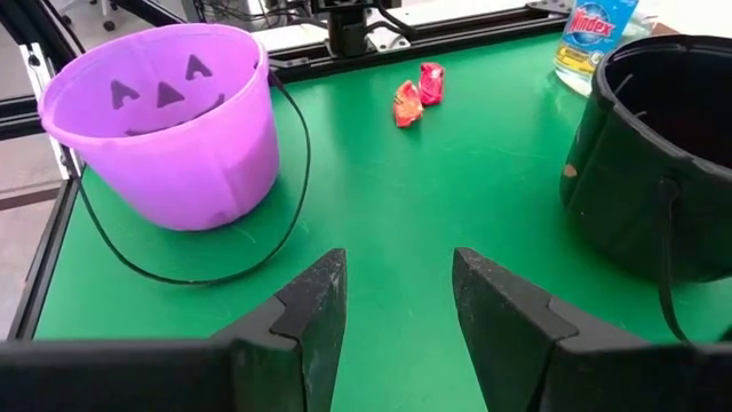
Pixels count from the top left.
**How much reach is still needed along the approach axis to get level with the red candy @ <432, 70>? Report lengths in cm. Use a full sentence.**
Moving straight along its axis, the tool tip reaches the level of the red candy @ <432, 70> after 43.1 cm.

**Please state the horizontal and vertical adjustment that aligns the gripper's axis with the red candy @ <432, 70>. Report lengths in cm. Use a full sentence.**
The sideways and vertical offset from the gripper's axis to the red candy @ <432, 70> is 7.9 cm to the right and 4.8 cm up.

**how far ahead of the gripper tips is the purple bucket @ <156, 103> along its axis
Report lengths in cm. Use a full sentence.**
The along-axis distance from the fingertips to the purple bucket @ <156, 103> works out to 29.7 cm.

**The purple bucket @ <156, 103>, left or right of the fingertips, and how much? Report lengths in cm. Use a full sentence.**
The sideways correction needed to align the end effector with the purple bucket @ <156, 103> is 22.8 cm to the left.

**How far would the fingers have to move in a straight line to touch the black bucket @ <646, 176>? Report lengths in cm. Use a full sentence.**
The distance from the fingertips to the black bucket @ <646, 176> is 21.3 cm.

